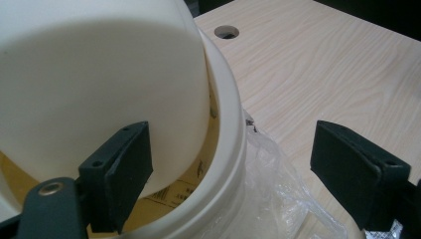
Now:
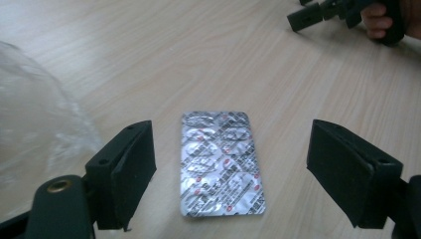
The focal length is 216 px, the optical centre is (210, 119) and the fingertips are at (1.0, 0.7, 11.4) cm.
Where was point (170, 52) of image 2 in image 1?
[322, 117]
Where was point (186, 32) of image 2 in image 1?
[330, 96]
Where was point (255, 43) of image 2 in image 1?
[395, 112]
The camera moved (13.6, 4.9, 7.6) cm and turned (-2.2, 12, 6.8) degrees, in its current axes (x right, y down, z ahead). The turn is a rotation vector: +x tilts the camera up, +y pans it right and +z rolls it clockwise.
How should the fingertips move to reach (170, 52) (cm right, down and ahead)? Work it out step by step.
Match in image 1: (322, 117)
Lens distortion: small
With the camera's turn undone = (322, 117) rotated by (2.2, -12, -6.8) degrees = (268, 99)
Parallax in x = 268 − 170 = 98 px
Pixels from centre = 268 − 210 = 58 px
Depth = (focal length × move right − pixels from centre × move ahead) ÷ parallax = (216 × 13.6 − 58 × 7.6) ÷ 98 = (2937.6 − 440.8) ÷ 98 = 2496.8 ÷ 98 = 25.5 cm
Right of the camera = (x − centre x) × depth ÷ focal length = (170 − 210) × 25.5 ÷ 216 = -4.7 cm
Down from the camera = (y − centre y) × depth ÷ focal length = (52 − 119) × 25.5 ÷ 216 = -7.9 cm
From the fingertips = (right, down, depth) − fingertips = (-4.7, -7.9, 25.5) − (1.0, 0.7, 11.4) = (-5.7, -8.6, 14.1) cm
Between the fingers? no
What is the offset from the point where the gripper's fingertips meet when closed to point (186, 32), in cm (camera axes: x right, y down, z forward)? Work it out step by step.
Match in image 1: (330, 96)
Lens distortion: small
With the camera's turn undone = (330, 96) rotated by (2.2, -12, -6.8) degrees = (273, 79)
Parallax in x = 273 − 186 = 87 px
Pixels from centre = 273 − 210 = 63 px
Depth = (focal length × move right − pixels from centre × move ahead) ÷ parallax = (216 × 13.6 − 63 × 7.6) ÷ 87 = (2937.6 − 478.8) ÷ 87 = 2458.8 ÷ 87 = 28.3 cm
Right of the camera = (x − centre x) × depth ÷ focal length = (186 − 210) × 28.3 ÷ 216 = -3.1 cm
Down from the camera = (y − centre y) × depth ÷ focal length = (32 − 119) × 28.3 ÷ 216 = -11.4 cm
From the fingertips = (right, down, depth) − fingertips = (-3.1, -11.4, 28.3) − (1.0, 0.7, 11.4) = (-4.1, -12.1, 16.9) cm
Between the fingers? no
